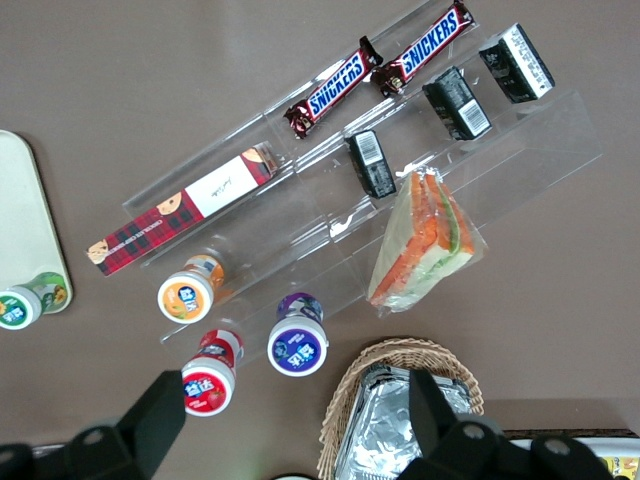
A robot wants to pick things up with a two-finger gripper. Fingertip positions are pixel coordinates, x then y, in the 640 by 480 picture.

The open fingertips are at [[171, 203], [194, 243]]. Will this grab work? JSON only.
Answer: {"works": false, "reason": "finger_hits_object"}

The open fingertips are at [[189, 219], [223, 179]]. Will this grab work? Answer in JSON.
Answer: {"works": false, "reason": "too_narrow"}

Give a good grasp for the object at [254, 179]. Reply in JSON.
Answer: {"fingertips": [[174, 190], [196, 231]]}

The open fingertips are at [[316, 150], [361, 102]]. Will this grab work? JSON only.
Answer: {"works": false, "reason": "slips"}

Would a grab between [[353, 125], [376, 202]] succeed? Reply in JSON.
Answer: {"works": false, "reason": "blocked"}

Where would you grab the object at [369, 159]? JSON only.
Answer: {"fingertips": [[345, 171], [391, 149]]}

